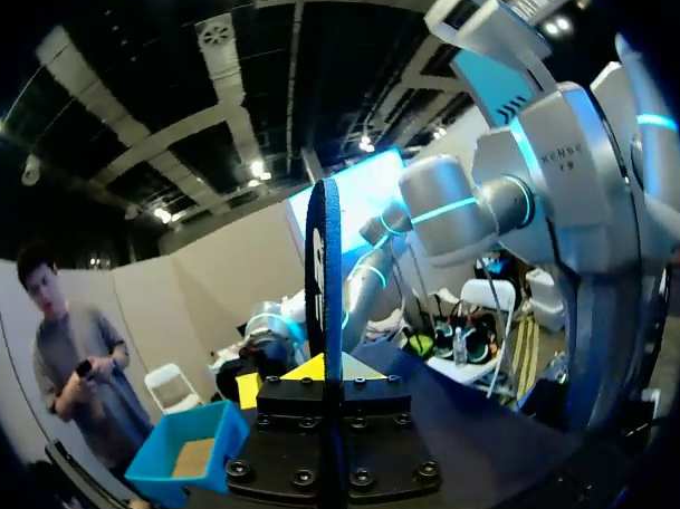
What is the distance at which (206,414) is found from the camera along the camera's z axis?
1.858 feet

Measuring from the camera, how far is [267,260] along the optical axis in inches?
90.37

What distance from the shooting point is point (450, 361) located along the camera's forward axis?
113.0cm

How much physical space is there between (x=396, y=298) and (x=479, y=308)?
41.98 inches

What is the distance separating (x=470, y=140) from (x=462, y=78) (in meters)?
0.79

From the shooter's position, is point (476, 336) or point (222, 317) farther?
point (222, 317)

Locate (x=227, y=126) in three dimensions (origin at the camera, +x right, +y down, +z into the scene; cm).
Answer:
(-247.1, -285.0, 424.3)

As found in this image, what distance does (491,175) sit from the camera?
1.523 ft

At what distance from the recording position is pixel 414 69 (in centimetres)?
415.1

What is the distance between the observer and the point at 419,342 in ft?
5.88

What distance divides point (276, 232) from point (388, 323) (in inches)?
54.22

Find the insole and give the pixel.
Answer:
[326, 268]

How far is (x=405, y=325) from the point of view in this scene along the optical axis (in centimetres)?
164.9

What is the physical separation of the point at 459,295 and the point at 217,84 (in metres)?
5.03

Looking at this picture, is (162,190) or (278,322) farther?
(162,190)

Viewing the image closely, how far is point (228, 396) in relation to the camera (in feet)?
0.92

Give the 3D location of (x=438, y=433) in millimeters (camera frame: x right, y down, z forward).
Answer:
(224, 401, 385)
